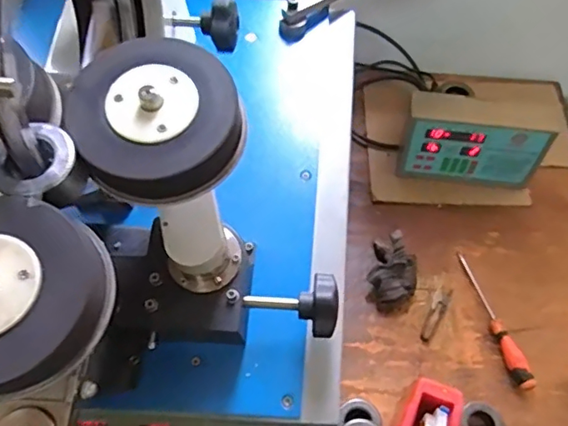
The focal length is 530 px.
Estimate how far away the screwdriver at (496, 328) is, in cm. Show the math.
Opposite edges: (460, 253), (530, 390)
Actual span across the view ≈ 23.1 cm
Span in the image = √((530 - 460)² + (390 - 253)²) = 154 px
Distance = focal length · actual span / span in the image = 530 · 23.1 / 154 = 79.5 cm
